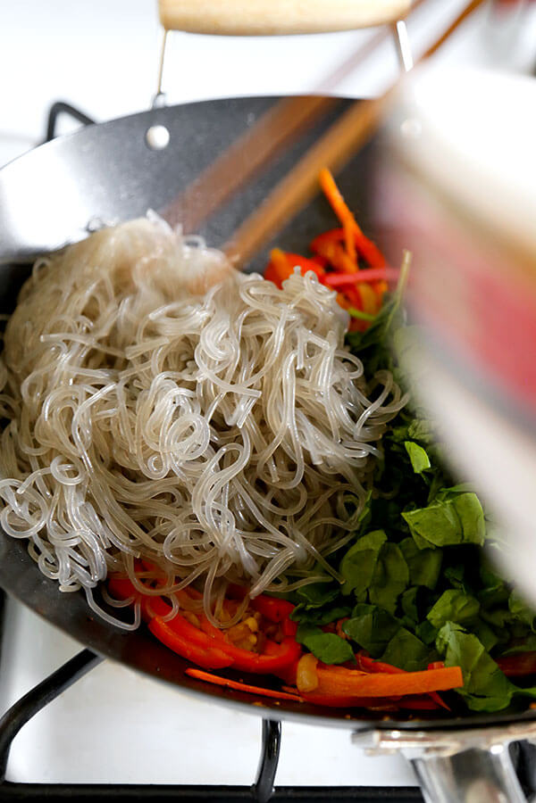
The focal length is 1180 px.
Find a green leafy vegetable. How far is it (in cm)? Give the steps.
Position in the image: (448, 522)
Edges: (409, 527), (483, 517)
Apparent size = sqrt((483 - 409)^2 + (527 - 517)^2) = 75 px
Actual size: about 3.3 cm
Distance from the camera = focal length * actual size / apparent size = 1180 * 3.3 / 75 = 51.9 cm
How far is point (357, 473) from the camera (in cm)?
58.3
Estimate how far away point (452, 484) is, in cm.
54.9
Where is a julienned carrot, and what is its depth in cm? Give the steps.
Position in the image: (387, 682)
Edges: (319, 683), (462, 680)
Apparent size = sqrt((462 - 319)^2 + (683 - 680)^2) = 143 px
Actual size: about 6.1 cm
Distance from the camera = focal length * actual size / apparent size = 1180 * 6.1 / 143 = 50.3 cm
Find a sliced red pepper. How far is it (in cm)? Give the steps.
Position in the image: (215, 637)
Edges: (112, 592), (299, 657)
Apparent size = sqrt((299 - 112)^2 + (657 - 592)^2) = 198 px
Actual size: about 9.0 cm
Distance from the camera = focal length * actual size / apparent size = 1180 * 9.0 / 198 = 53.6 cm
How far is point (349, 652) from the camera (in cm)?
52.1
